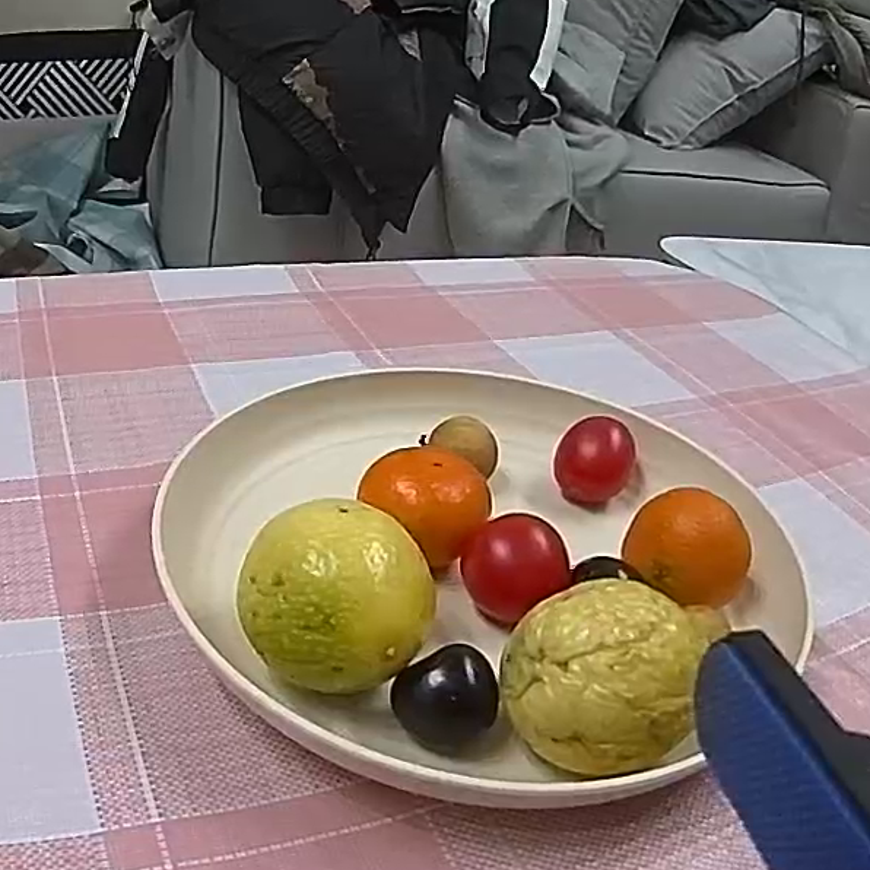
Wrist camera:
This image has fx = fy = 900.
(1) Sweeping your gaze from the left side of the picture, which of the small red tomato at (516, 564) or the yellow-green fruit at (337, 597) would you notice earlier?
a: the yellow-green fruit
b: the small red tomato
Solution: a: the yellow-green fruit
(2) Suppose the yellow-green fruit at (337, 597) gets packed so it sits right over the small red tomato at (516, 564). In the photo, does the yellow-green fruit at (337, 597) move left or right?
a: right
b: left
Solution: a: right
